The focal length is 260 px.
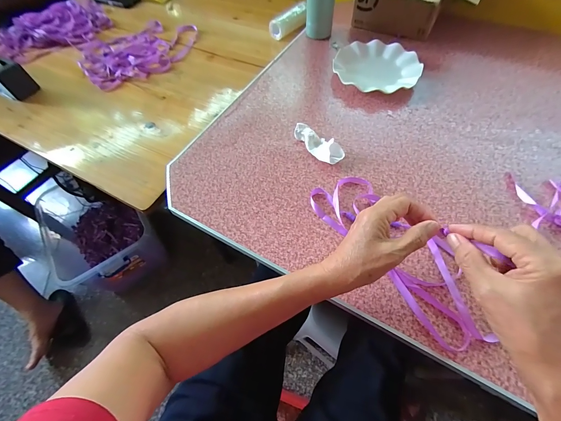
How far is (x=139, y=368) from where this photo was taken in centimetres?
25.0

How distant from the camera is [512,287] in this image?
214mm

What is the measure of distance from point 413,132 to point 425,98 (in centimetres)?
10.5

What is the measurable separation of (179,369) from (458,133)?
0.575 m

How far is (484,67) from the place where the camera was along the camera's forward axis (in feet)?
1.920

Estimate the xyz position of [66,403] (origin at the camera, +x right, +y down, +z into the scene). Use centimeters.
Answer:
(-16.4, 14.8, 20.1)

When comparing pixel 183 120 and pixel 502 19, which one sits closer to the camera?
pixel 183 120

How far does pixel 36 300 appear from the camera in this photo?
970mm

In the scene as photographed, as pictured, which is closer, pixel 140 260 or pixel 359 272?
pixel 359 272

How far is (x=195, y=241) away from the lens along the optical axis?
108.2 cm

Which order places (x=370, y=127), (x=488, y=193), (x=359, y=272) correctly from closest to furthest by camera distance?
(x=359, y=272)
(x=488, y=193)
(x=370, y=127)

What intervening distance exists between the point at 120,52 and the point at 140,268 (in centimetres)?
78.5

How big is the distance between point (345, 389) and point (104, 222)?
1050 mm

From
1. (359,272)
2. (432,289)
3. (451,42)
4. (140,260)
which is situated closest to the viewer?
(359,272)

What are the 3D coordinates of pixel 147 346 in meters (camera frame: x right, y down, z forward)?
(-0.135, 0.137, 0.265)

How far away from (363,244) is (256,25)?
30.45 inches

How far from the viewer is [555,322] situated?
0.198m

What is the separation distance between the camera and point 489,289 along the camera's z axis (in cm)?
22.7

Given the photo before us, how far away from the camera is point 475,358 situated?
0.304m

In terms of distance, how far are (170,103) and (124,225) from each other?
0.673m

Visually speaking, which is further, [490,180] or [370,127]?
[370,127]

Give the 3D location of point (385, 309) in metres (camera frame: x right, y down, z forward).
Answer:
(0.134, 0.127, 0.337)

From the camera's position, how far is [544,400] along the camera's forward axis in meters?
0.198
